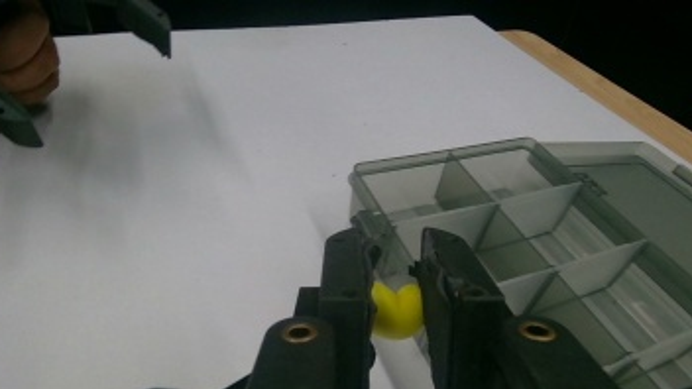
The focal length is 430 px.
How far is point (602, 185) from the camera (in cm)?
30.6
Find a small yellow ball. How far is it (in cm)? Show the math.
Position in the image: (396, 311)
Edges: (398, 289), (398, 338)
Size in pixels = 338 - 289 = 49 px
Physical size ~ 1.1 cm
Depth = focal length * physical size / size in pixels = 430 * 1.1 / 49 = 9.7 cm
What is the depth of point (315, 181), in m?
0.291
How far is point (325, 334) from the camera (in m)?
0.069
